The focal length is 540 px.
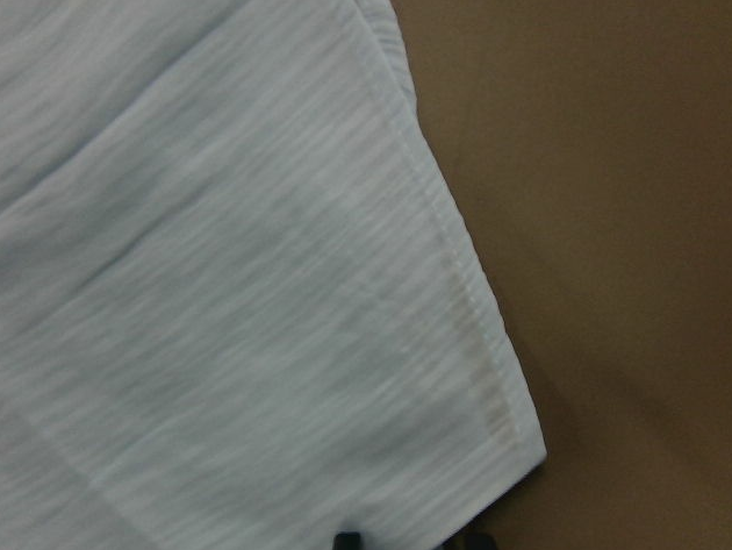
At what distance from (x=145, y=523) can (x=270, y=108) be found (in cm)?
11.9

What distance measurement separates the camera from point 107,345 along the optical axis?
15.0 cm

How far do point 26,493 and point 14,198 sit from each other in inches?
3.24

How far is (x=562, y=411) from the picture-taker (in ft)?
0.475

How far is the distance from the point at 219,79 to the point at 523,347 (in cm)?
11.4

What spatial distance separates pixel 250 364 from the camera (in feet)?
0.485

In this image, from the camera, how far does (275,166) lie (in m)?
0.152

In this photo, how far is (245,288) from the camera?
0.489 ft

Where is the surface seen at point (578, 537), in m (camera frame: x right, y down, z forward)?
(0.056, 0.070, 0.142)

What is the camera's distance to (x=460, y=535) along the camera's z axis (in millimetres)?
143

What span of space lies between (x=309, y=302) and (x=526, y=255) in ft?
0.201

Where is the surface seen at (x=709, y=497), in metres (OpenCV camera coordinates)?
(0.091, 0.059, 0.142)

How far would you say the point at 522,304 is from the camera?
5.80 inches

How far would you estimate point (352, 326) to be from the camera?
0.147 meters

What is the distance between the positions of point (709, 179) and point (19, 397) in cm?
20.1

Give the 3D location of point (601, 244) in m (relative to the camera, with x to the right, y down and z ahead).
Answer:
(0.065, -0.008, 0.147)

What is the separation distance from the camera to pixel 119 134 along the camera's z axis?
15.2 cm

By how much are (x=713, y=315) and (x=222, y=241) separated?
0.136 metres
